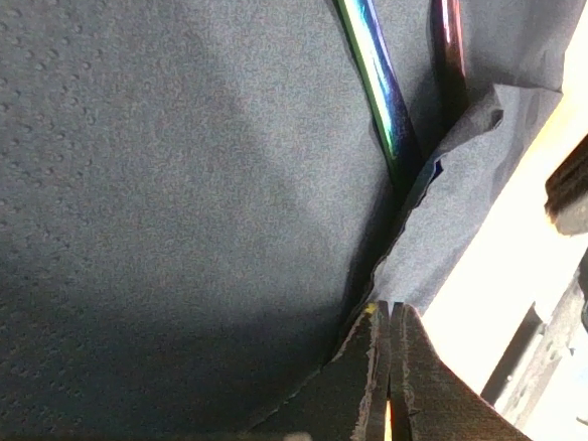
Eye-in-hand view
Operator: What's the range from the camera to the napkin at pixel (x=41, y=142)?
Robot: Somewhere near 7.0 cm.
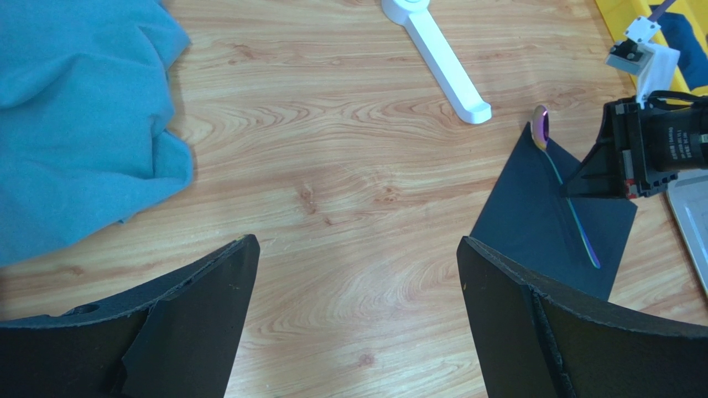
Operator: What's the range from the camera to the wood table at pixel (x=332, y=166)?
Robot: Somewhere near 39.1 cm.
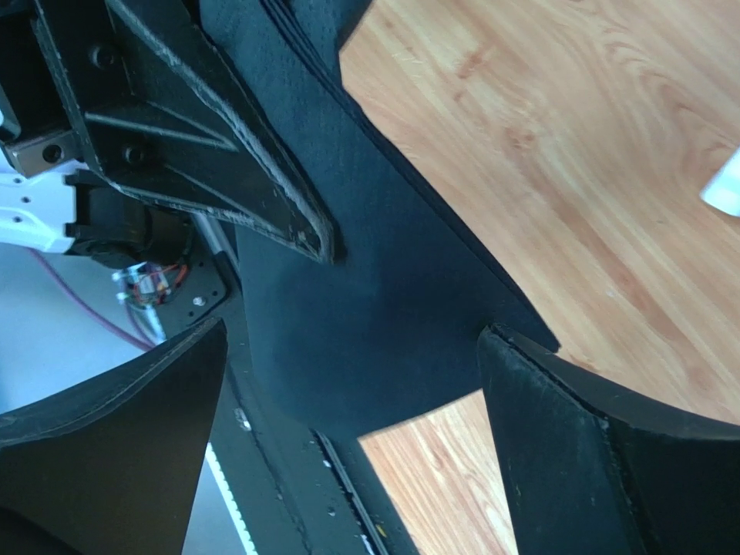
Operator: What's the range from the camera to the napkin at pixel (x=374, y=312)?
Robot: Somewhere near 14.5 cm.
